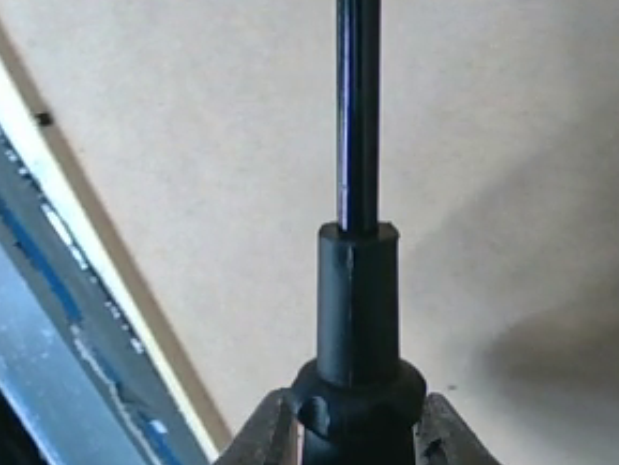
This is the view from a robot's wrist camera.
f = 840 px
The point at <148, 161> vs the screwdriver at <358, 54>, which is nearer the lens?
the screwdriver at <358, 54>
